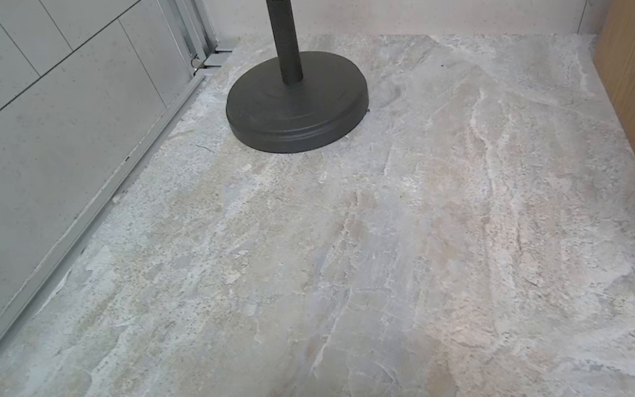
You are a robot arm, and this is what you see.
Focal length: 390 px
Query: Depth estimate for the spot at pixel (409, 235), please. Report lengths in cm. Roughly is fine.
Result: Maybe 21 cm.
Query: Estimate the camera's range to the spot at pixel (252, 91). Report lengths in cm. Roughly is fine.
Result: About 33 cm.
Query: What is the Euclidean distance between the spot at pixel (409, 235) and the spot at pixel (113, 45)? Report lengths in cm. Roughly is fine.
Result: That's roughly 30 cm.
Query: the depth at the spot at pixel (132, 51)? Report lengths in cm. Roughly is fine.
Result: Its depth is about 38 cm.
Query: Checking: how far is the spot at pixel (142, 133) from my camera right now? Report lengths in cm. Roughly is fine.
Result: About 39 cm.
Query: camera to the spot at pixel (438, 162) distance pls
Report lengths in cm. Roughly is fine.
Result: I'd say 25 cm.
